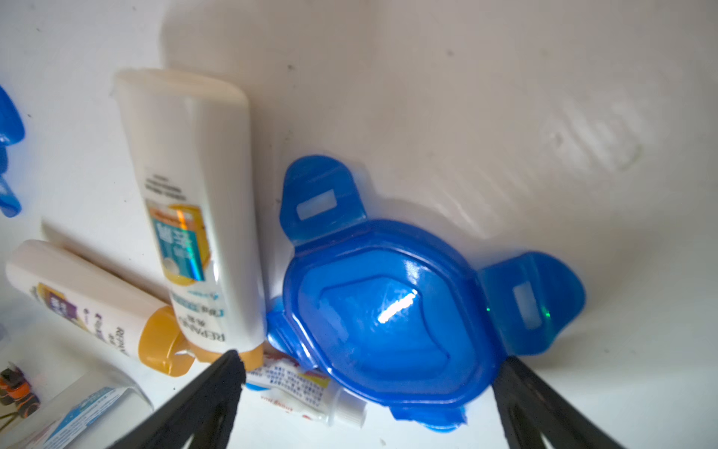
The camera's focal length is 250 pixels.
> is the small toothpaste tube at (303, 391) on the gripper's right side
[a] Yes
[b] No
b
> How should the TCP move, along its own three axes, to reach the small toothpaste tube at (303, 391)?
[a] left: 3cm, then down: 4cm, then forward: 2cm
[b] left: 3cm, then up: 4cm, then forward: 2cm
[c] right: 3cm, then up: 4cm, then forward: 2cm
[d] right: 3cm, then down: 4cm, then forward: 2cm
a
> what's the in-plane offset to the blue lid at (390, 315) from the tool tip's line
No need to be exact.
right: 1cm, then up: 2cm
